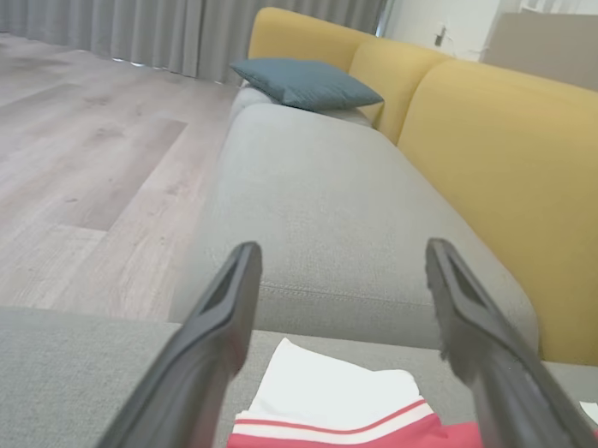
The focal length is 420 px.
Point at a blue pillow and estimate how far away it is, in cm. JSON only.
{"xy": [304, 84], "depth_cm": 159.0}
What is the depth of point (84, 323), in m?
0.378
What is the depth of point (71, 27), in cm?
312.3
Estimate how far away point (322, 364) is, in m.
0.394
